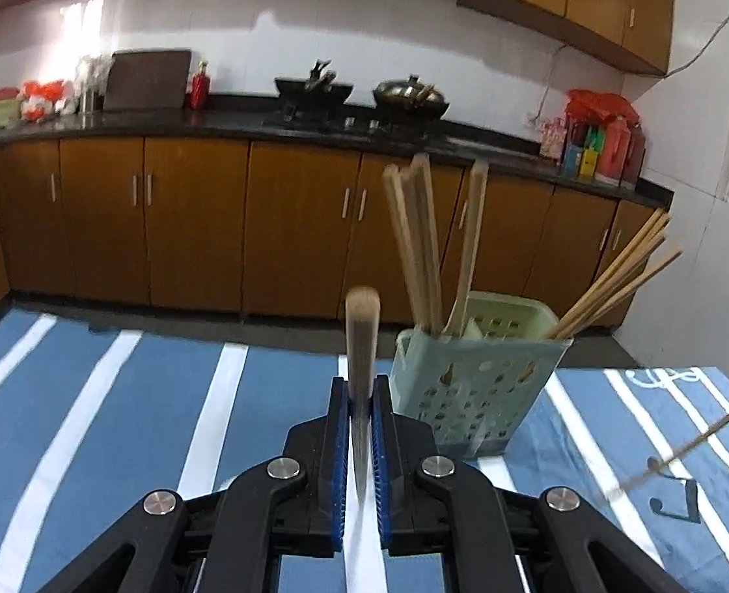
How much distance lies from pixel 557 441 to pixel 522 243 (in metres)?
1.299

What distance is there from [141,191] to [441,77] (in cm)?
142.4

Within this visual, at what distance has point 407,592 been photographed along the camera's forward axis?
227mm

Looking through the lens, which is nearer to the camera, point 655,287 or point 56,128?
point 56,128

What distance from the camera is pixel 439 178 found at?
1.373 meters

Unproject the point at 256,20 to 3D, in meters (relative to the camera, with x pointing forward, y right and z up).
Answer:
(1.453, -0.486, 1.238)

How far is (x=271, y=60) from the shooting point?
155.9 cm

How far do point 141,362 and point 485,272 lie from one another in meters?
1.424

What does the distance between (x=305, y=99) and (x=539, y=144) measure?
1.288 m

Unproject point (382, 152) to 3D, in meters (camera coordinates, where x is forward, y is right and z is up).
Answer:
(1.301, 0.061, 0.487)

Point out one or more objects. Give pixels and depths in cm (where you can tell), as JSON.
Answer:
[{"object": "pale green perforated utensil holder", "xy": [476, 386], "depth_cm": 30.0}, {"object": "wooden chopstick", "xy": [360, 360]}, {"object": "blue striped tablecloth", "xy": [69, 451], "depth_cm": 25.9}]

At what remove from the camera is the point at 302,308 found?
1558 millimetres

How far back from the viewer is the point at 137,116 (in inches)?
50.65

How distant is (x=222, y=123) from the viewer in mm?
1263

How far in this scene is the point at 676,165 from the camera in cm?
148.4

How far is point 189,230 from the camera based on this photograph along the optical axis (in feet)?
4.347

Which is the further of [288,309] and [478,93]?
[478,93]

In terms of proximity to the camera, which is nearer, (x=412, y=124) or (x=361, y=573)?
(x=361, y=573)
